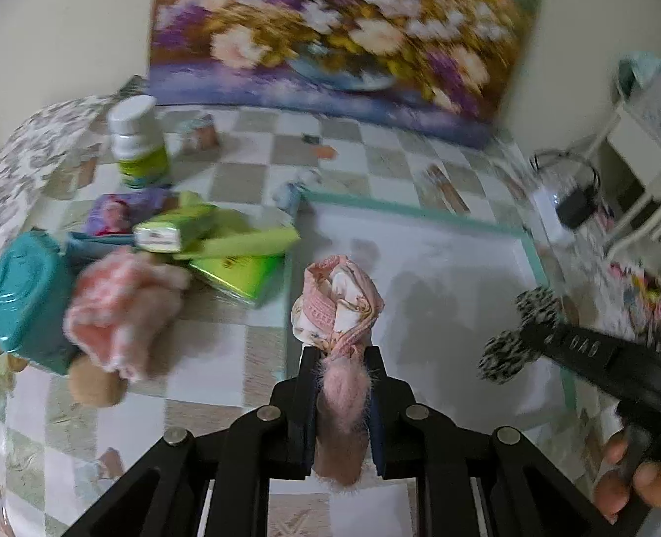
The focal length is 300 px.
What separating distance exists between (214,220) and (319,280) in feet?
0.56

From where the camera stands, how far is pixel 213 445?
6.6 centimetres

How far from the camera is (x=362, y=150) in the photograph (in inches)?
15.52

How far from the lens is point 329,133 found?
404 millimetres

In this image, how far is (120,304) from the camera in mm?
161

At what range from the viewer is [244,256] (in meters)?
0.24

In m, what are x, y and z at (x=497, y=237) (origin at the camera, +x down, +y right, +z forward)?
(-0.041, 0.212, 0.340)

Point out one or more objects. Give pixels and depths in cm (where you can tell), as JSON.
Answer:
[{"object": "white bottle", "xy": [137, 142], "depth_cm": 23.1}, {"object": "floral painting", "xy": [339, 24], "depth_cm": 33.3}, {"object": "white rack", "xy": [659, 162]}, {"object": "tan ball", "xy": [93, 383], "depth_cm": 16.6}, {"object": "teal wipes pack", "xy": [24, 300]}, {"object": "charger", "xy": [575, 201], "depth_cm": 35.2}]

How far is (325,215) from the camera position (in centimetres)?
31.1

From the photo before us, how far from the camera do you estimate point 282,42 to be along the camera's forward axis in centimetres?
34.7

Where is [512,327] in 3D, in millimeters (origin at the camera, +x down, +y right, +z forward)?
(64, 200, 284)

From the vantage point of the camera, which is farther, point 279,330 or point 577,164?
point 577,164

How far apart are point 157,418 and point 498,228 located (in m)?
0.41

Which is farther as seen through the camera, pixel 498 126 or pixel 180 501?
pixel 498 126

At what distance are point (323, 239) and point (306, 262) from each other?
33 millimetres

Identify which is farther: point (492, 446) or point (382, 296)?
point (382, 296)

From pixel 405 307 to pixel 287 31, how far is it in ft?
1.34

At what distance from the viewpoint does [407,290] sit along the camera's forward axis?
282 millimetres
